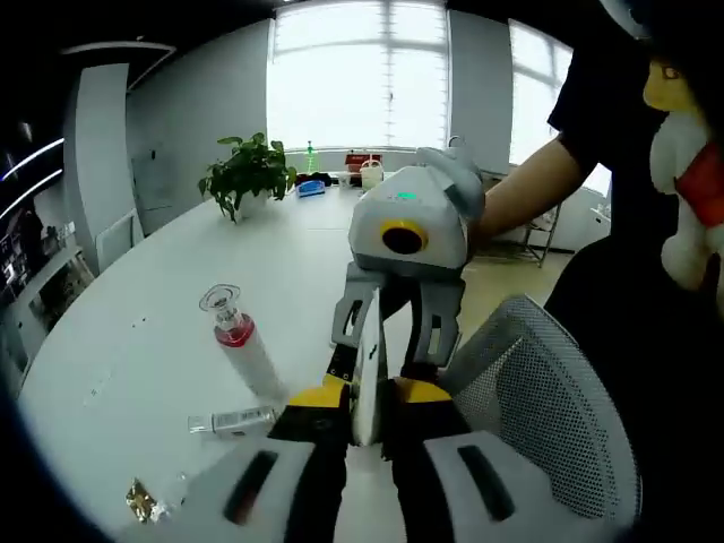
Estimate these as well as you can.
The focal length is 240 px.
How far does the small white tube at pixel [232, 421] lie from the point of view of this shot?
0.21 meters
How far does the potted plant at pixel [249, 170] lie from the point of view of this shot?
0.72 meters
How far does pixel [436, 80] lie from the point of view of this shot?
1.69 meters
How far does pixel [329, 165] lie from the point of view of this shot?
2.18 meters
